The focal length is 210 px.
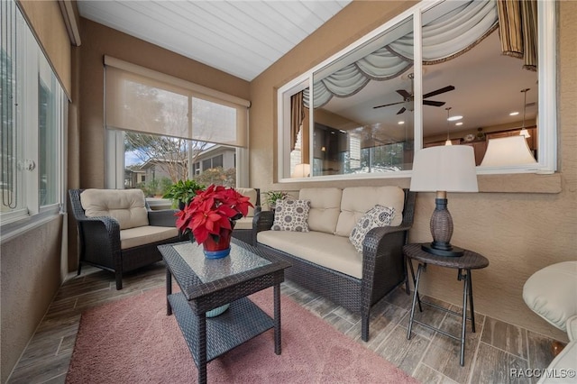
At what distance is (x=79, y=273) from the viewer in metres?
2.20

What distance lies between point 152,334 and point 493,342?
2.12 m

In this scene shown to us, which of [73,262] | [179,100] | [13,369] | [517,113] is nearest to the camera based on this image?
[13,369]

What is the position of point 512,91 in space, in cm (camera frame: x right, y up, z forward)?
(177, 79, 166)

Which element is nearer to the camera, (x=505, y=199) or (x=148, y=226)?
(x=505, y=199)

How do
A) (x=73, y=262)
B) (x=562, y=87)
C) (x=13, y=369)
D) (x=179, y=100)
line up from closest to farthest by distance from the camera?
(x=13, y=369) < (x=562, y=87) < (x=73, y=262) < (x=179, y=100)

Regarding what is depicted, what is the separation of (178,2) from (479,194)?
344cm

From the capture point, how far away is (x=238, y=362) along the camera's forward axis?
1.13 meters

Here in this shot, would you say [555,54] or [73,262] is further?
[73,262]

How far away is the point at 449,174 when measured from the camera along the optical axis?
3.98ft

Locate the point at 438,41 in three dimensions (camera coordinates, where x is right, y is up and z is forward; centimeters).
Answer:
(134, 135, 188)

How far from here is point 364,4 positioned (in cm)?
221

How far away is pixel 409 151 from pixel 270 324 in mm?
1894

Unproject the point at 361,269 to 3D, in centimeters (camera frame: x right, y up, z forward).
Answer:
(46, -49, 133)

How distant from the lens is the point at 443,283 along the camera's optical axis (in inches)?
69.6

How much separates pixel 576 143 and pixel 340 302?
1.71m

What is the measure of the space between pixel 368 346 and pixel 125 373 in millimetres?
1306

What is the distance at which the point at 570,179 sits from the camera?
1257 millimetres

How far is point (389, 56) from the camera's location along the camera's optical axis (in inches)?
87.0

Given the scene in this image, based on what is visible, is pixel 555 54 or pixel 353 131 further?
pixel 353 131

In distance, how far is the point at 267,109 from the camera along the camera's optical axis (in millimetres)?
3605

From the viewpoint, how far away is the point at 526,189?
1358 mm

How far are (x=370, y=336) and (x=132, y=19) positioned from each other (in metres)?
4.03
